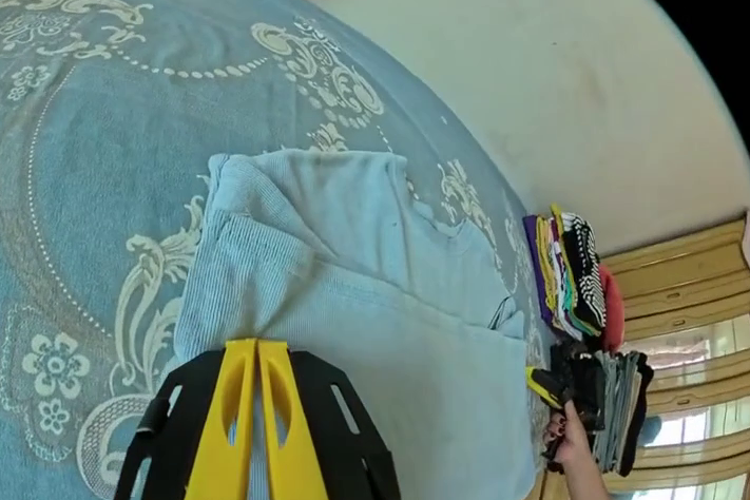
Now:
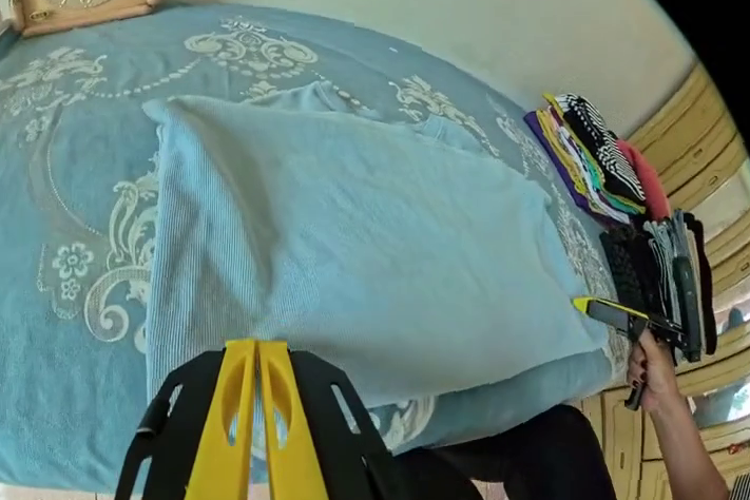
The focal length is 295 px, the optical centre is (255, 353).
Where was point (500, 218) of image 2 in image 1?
[491, 348]
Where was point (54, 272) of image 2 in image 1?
[27, 380]
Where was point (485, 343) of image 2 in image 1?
[456, 490]
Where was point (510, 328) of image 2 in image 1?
[475, 470]
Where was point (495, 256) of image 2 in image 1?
[481, 396]
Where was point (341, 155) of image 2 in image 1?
[397, 271]
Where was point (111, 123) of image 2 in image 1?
[137, 116]
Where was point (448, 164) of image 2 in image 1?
[469, 284]
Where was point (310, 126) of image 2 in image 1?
[378, 221]
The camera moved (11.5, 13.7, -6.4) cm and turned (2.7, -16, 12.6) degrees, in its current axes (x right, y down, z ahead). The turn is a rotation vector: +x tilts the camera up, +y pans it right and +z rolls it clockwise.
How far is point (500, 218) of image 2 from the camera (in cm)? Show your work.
In image 1: (491, 348)
Lens distortion: too large to triangulate
Estimated depth ≈ 38.4 cm
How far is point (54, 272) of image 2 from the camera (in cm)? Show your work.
In image 1: (27, 380)
Lens distortion: too large to triangulate
Estimated depth ≈ 25.9 cm
